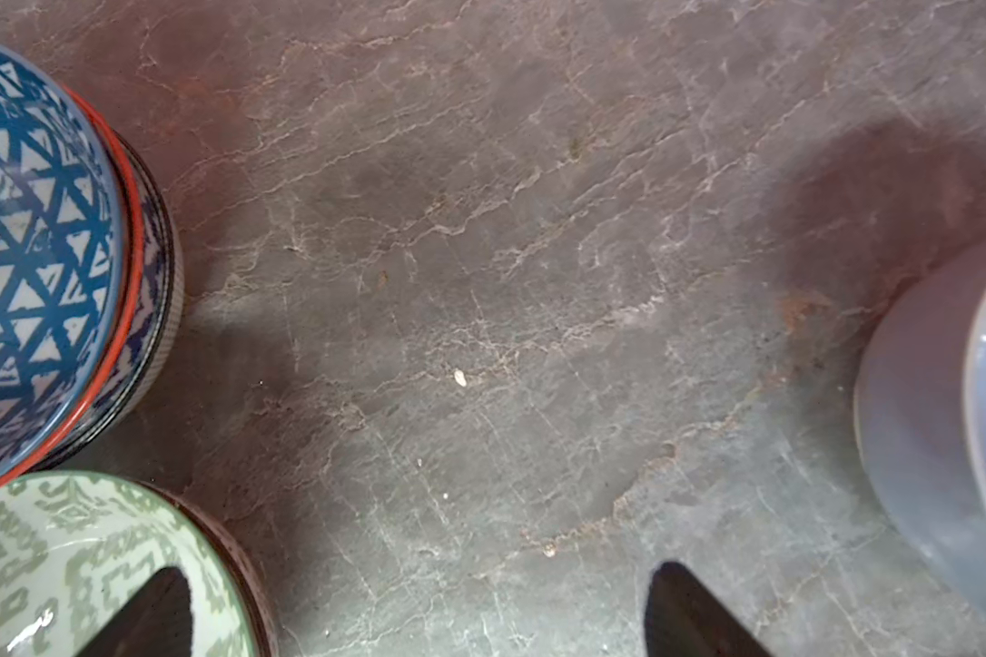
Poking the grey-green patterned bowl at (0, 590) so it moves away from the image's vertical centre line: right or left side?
right
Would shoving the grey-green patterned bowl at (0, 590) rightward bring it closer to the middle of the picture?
yes
